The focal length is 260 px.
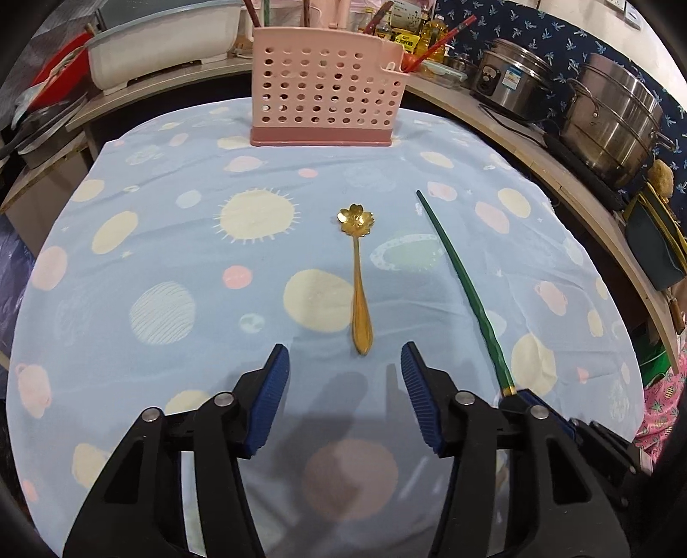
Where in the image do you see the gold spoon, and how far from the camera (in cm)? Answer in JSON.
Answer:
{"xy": [359, 279], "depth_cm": 17.6}

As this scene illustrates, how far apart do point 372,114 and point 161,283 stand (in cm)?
28.8

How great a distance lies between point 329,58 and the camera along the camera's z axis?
204 mm

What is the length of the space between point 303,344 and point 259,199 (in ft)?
0.438

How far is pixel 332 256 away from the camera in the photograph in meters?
0.185

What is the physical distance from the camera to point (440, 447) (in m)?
0.064

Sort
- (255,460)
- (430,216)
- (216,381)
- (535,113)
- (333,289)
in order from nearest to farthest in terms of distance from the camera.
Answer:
(255,460) → (216,381) → (333,289) → (430,216) → (535,113)

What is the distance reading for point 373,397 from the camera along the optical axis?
13.1 centimetres

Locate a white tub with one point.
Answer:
(168, 41)

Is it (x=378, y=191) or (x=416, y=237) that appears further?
(x=378, y=191)

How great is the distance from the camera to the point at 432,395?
0.264 feet

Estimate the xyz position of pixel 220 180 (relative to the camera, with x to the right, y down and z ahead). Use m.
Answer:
(-0.118, -0.094, 0.221)

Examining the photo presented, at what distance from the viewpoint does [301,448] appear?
0.358ft

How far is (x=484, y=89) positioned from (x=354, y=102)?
664 mm

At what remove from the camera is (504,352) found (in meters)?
0.157

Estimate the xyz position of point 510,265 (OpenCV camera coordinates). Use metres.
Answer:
(0.156, -0.013, 0.213)

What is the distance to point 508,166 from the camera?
15.60 inches

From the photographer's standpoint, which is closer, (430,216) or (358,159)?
(430,216)

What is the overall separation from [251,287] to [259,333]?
0.105 ft
